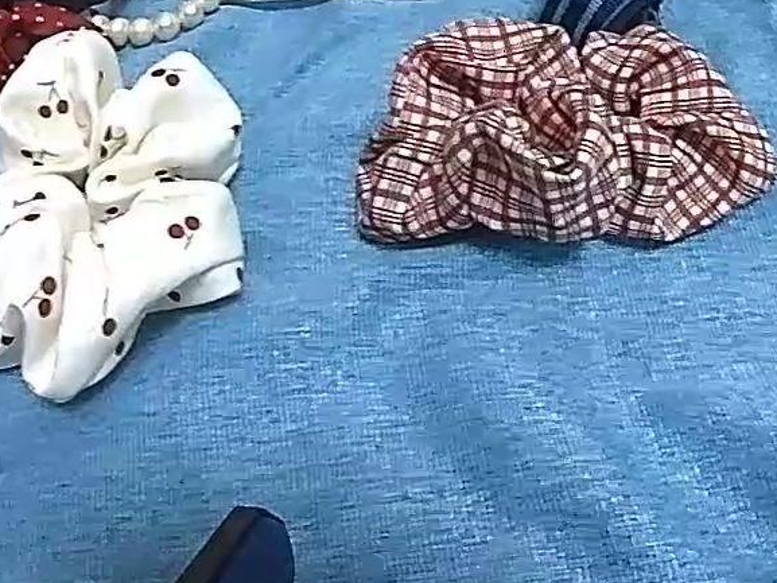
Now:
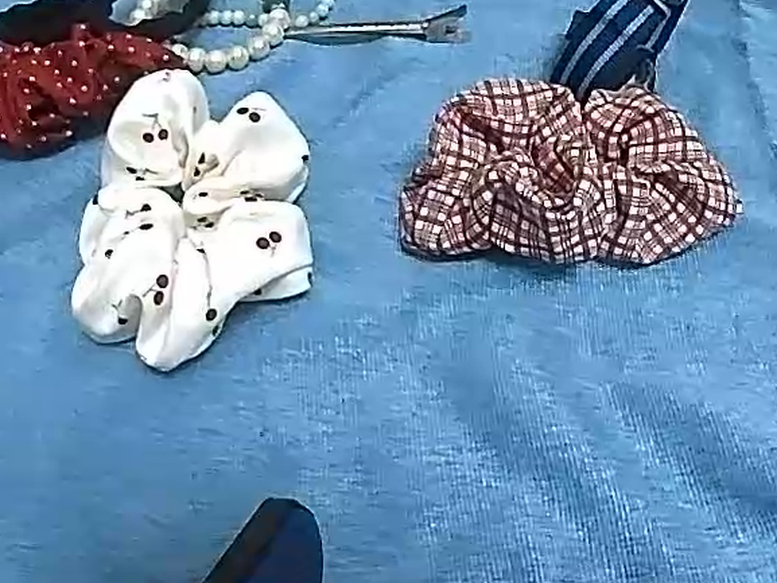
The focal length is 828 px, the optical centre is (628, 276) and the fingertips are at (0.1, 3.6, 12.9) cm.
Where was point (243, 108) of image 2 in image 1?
[158, 70]
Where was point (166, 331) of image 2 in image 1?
[56, 351]
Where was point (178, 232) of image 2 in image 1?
[74, 224]
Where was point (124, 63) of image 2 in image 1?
[32, 35]
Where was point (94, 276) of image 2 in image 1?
out of view
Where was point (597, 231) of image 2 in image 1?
[608, 198]
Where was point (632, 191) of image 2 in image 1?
[649, 148]
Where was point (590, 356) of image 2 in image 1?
[606, 359]
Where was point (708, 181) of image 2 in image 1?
[742, 134]
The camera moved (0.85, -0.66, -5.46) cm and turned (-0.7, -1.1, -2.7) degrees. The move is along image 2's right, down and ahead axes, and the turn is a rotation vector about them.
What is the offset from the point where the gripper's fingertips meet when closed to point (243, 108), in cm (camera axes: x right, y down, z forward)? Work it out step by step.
In image 1: (158, 70)
Lens distortion: too large to triangulate
Depth ≈ 23.2 cm
Right of the camera ≈ -11.9 cm
Down from the camera ≈ -5.2 cm
From the fingertips = (right, down, depth) - fingertips = (-11.9, -5.2, 23.2) - (0.1, 3.6, 12.9) = (-12.0, -8.8, 10.3) cm
Between the fingers? no
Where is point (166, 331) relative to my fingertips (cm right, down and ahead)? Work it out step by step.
In image 1: (56, 351)
Lens distortion: too large to triangulate
Depth ≈ 19.3 cm
Right of the camera ≈ -12.2 cm
Down from the camera ≈ 1.4 cm
From the fingertips = (right, down, depth) - fingertips = (-12.2, 1.4, 19.3) - (0.1, 3.6, 12.9) = (-12.3, -2.2, 6.4) cm
Between the fingers? no
